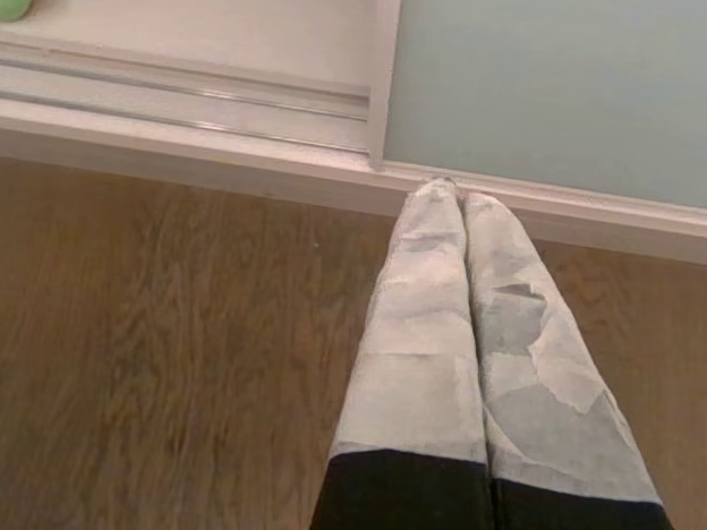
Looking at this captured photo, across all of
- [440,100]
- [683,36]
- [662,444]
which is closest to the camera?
[683,36]

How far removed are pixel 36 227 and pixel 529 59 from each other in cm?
54.8

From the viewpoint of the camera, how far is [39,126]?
78.3 cm

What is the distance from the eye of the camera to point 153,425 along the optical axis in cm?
72.3

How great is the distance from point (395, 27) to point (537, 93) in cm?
13.9

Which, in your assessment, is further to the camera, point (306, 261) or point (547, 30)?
point (306, 261)

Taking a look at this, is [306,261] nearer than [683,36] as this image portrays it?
No

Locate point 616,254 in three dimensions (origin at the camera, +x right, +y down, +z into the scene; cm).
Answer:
(30.3, -1.2, 82.2)

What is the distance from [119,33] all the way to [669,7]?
575 mm

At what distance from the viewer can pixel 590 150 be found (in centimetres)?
67.6

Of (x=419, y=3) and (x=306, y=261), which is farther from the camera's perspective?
(x=306, y=261)

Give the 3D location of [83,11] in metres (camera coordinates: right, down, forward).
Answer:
(-0.300, -0.282, 0.821)

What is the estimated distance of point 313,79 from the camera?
0.799 m

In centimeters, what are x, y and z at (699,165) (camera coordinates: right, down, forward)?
(32.8, -9.4, 67.1)

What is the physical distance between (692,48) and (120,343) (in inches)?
23.39

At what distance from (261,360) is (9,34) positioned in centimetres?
45.4

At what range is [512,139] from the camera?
682 mm

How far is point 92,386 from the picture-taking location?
736 millimetres

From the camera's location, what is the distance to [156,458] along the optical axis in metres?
0.711

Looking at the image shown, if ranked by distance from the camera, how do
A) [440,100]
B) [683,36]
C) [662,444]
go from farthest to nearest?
[662,444], [440,100], [683,36]

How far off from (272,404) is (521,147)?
35.2 centimetres

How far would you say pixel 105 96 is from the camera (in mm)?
790

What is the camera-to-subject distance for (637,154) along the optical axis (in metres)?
0.669
